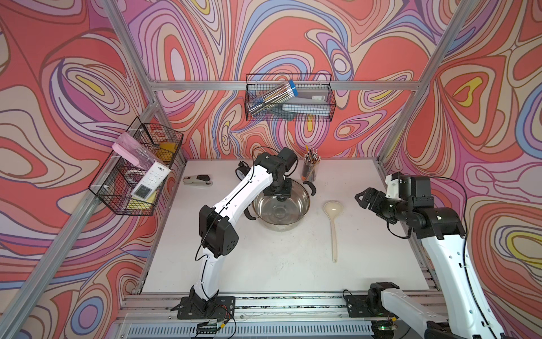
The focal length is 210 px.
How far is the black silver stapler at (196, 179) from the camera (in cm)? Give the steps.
Edges: (182, 179), (210, 179)
True span ≈ 15.5 cm
Apparent span = 210 − 182 = 28 px
Depth = focal length × true span ÷ apparent span = 210 × 15.5 ÷ 28 = 116.2 cm
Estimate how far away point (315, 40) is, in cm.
81.2
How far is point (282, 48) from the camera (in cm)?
83.3
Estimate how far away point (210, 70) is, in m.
0.89
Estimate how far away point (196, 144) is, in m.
1.18
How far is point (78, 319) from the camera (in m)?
0.59
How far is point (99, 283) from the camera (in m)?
0.66
